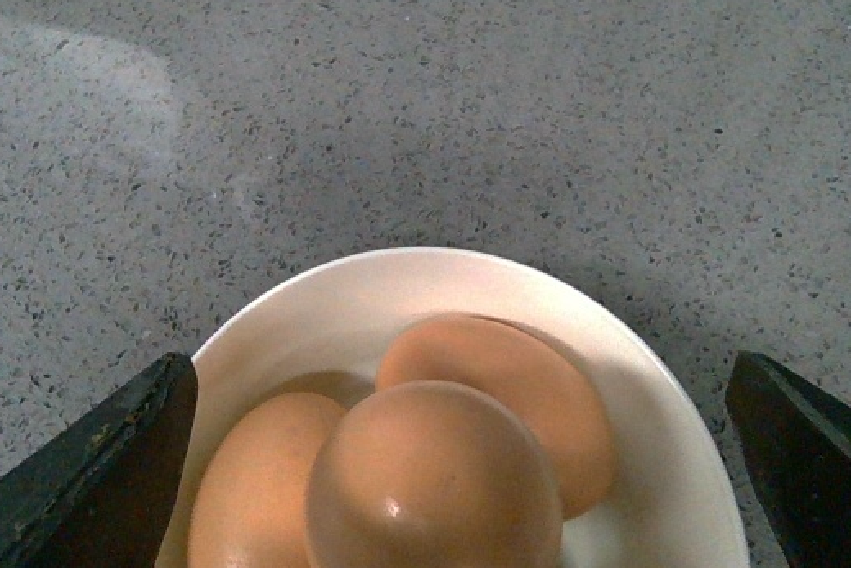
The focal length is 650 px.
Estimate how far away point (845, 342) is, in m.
0.181
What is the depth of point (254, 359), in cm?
14.5
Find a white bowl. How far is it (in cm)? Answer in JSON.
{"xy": [663, 545], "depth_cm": 12.8}
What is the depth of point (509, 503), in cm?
8.9
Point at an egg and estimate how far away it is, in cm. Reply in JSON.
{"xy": [434, 491], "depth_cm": 8.7}
